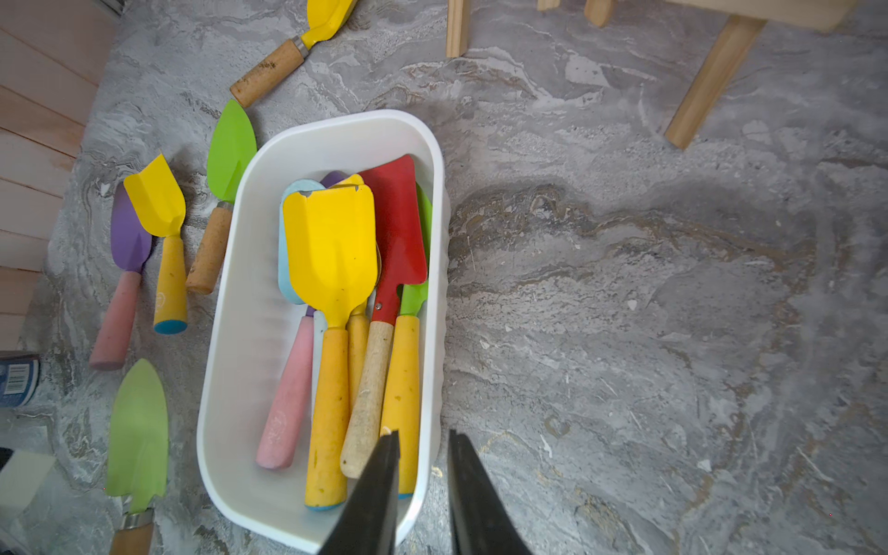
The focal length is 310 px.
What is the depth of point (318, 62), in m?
0.33
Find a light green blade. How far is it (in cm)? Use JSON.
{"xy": [140, 428], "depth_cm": 23.1}
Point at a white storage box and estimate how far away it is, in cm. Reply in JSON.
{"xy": [257, 496], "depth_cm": 19.0}
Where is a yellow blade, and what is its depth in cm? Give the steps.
Pixel: (328, 218)
Opposite edges: (326, 190), (342, 327)
Span in pixels = sqrt((342 - 326)^2 + (327 - 190)^2) = 138 px
Real span: about 9.8 cm
Depth = focal length * real span / span in pixels = 310 * 9.8 / 138 = 22.0 cm
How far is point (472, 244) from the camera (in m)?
0.24
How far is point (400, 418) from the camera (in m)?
0.19
